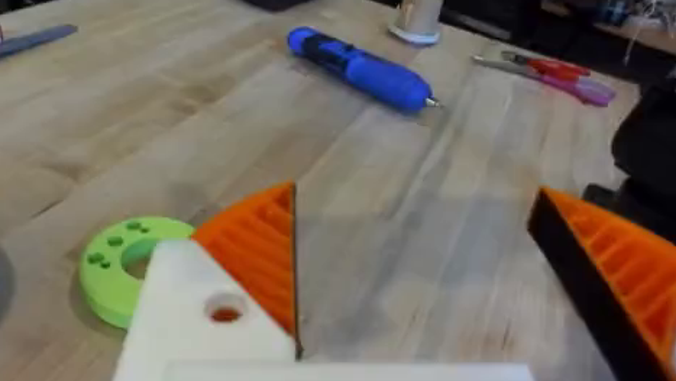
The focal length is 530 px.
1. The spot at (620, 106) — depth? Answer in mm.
I'd estimate 783 millimetres.
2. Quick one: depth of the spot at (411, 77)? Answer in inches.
About 24.1 inches.
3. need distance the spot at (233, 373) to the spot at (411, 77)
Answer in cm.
roughly 52.3 centimetres
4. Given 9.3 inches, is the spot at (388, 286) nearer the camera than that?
nope
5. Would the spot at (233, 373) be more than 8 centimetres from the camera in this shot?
yep
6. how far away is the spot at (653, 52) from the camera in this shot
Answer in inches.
71.6 inches from the camera.
